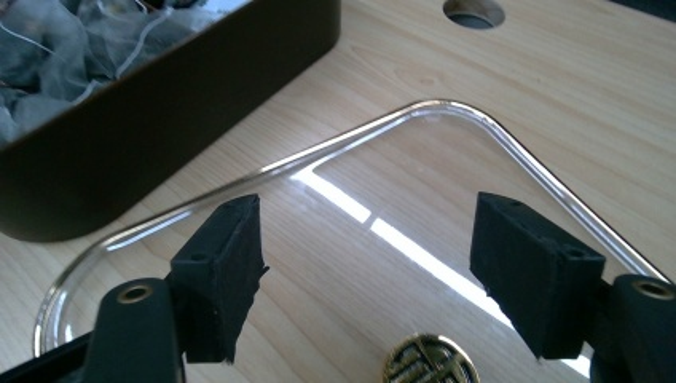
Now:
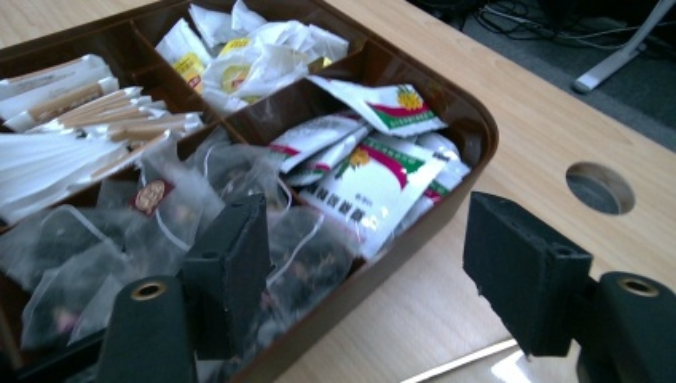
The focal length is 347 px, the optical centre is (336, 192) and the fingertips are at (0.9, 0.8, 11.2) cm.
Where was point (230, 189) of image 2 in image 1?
[83, 8]
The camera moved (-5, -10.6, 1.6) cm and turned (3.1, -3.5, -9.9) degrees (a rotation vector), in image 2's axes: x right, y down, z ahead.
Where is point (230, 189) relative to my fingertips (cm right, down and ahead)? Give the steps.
In image 1: (83, 8)
Lens distortion: small
Without the rotation = (83, 8) rotated by (-3.1, 3.5, 9.9) degrees = (152, 2)
Parallax in y = 2 - 189 = -187 px
Pixels from centre = 2 - 192 = -190 px
Depth = (focal length * move down - pixels from centre * move ahead) / parallax = (347 * (-10.6) - (-190) * 1.6) / (-187) = (-3678.2 - (-304)) / (-187) = -3374.2 / (-187) = 18.0 cm
Right of the camera = (x - centre x) * depth / focal length = (230 - 336) * 18.0 / 347 = -5.5 cm
Down from the camera = (y - centre y) * depth / focal length = (189 - 192) * 18.0 / 347 = -0.2 cm
Offset = (right, down, depth) - fingertips = (-5.5, -0.2, 18.0) - (0.9, 0.8, 11.2) = (-6.4, -1.0, 6.8) cm
Between the fingers? no
